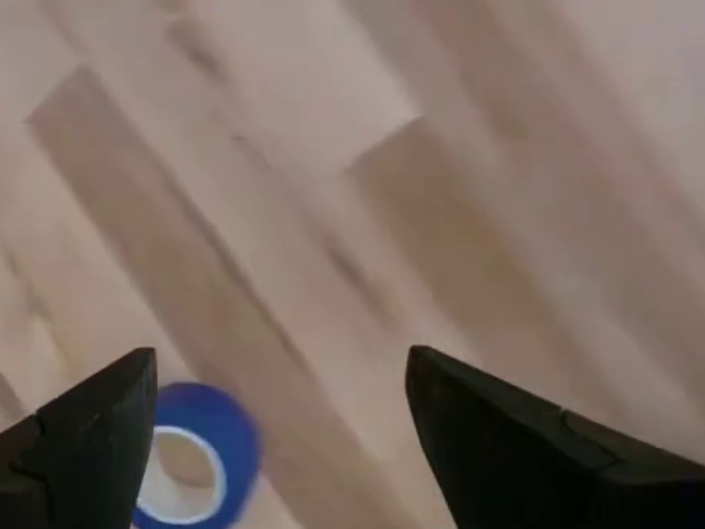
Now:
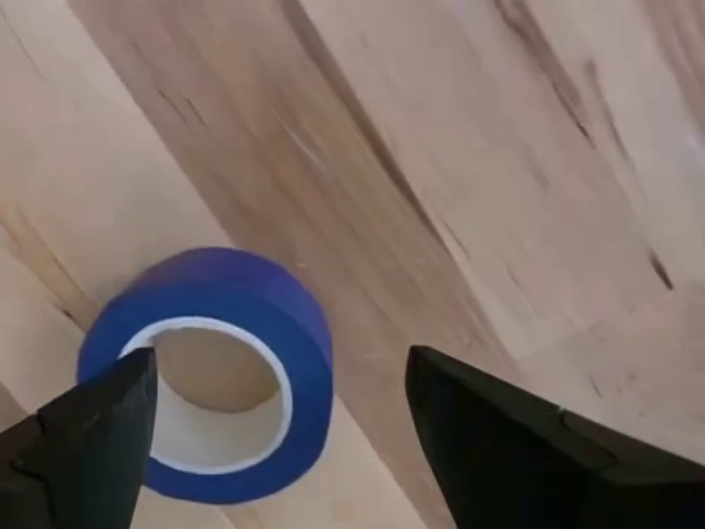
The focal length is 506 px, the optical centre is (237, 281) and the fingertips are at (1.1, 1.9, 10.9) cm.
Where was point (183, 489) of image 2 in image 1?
out of view
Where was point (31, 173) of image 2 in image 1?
[86, 336]
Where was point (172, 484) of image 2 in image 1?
out of view
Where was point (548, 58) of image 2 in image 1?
[360, 280]
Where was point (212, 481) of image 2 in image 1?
out of view
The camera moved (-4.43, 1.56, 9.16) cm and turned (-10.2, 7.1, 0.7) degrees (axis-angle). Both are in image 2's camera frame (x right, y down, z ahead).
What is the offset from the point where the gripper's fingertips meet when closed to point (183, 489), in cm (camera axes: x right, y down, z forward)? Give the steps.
Match in image 1: out of view, so can't triangulate
Depth: about 13.4 cm
Right of the camera = (x - centre x) * depth / focal length = (183 - 237) * 13.4 / 506 = -1.4 cm
Down from the camera = (y - centre y) * depth / focal length = (489 - 281) * 13.4 / 506 = 5.5 cm
From the fingertips = (right, down, depth) - fingertips = (-1.4, 5.5, 13.4) - (1.1, 1.9, 10.9) = (-2.5, 3.6, 2.5) cm
Between the fingers? no
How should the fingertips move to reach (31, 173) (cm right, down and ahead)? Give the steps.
Match in image 1: (86, 336)
Lens distortion: small
With the camera's turn undone = (86, 336) rotated by (10.2, -7.1, -0.7) degrees = (15, 248)
Shift in y = 248 - 173 = 75 px
Pixels from centre = 248 - 281 = -33 px
Depth = (focal length * move down - pixels from centre * move ahead) / shift = (506 * 1.56 - (-33) * 9.16) / 75 = (789.36 - (-302.28)) / 75 = 1091.64 / 75 = 14.6 cm
Right of the camera = (x - centre x) * depth / focal length = (31 - 237) * 14.6 / 506 = -5.9 cm
Down from the camera = (y - centre y) * depth / focal length = (173 - 281) * 14.6 / 506 = -3.1 cm
From the fingertips = (right, down, depth) - fingertips = (-5.9, -3.1, 14.6) - (1.1, 1.9, 10.9) = (-7.0, -5.0, 3.7) cm
Between the fingers? no
